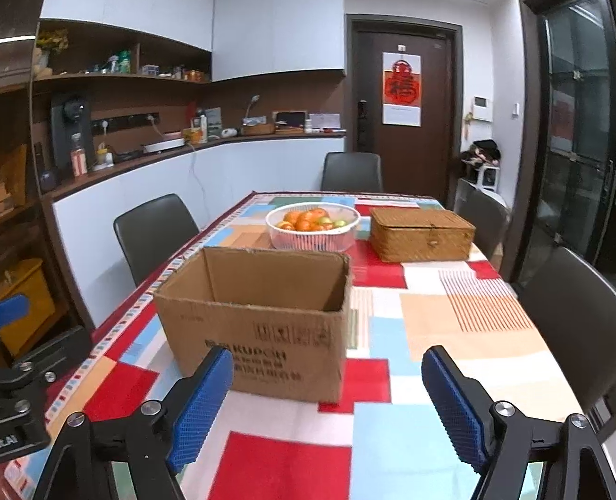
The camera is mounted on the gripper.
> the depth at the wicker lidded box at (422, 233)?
2 ft
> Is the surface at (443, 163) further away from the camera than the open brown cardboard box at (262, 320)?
yes
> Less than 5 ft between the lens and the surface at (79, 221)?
yes
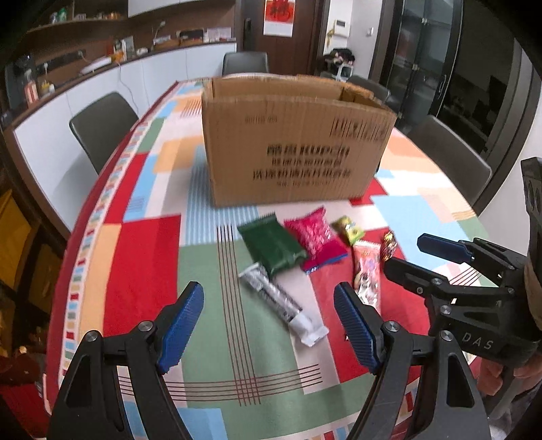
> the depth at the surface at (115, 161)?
1 ft
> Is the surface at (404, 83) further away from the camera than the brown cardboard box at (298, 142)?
yes
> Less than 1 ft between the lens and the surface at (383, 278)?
yes
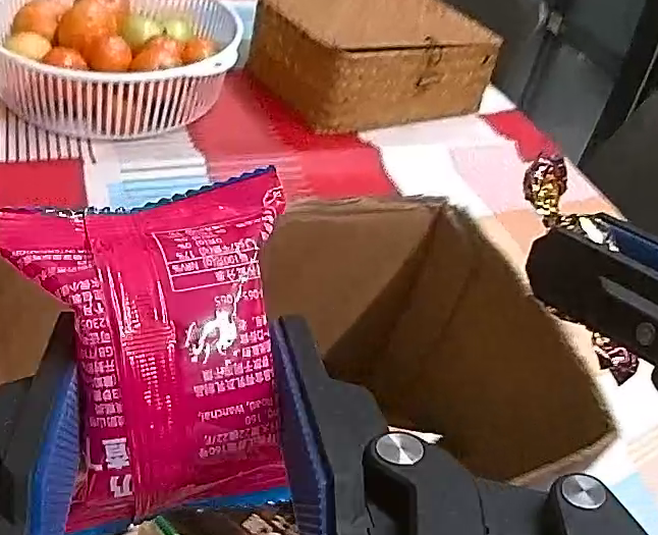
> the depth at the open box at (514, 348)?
1 ft
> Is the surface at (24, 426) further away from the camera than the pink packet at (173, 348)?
no
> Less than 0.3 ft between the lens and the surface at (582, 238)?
no
